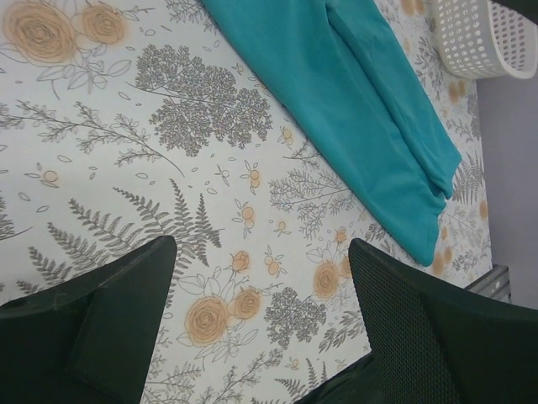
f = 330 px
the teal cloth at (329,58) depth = 0.355 m
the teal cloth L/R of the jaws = right
